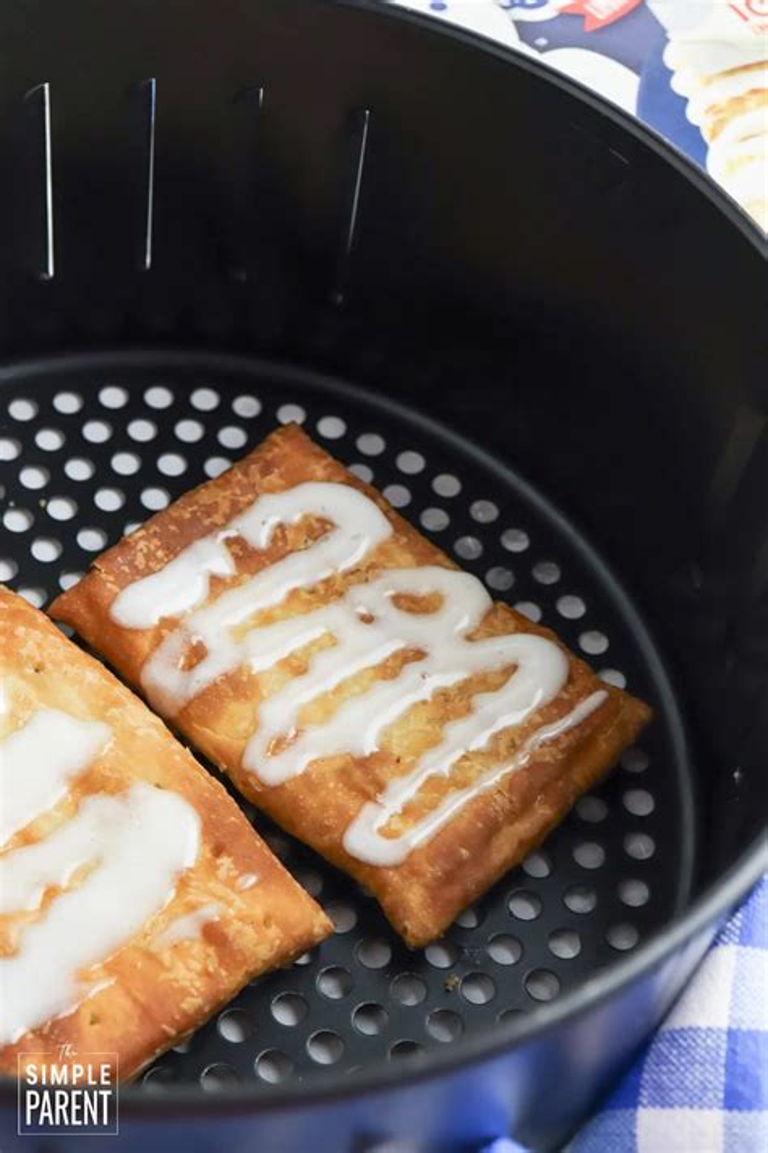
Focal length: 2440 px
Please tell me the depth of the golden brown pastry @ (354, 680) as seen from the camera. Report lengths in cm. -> 49.4 cm from the camera.
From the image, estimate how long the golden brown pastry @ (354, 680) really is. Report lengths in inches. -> Maybe 4.1 in.
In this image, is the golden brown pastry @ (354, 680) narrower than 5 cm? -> no
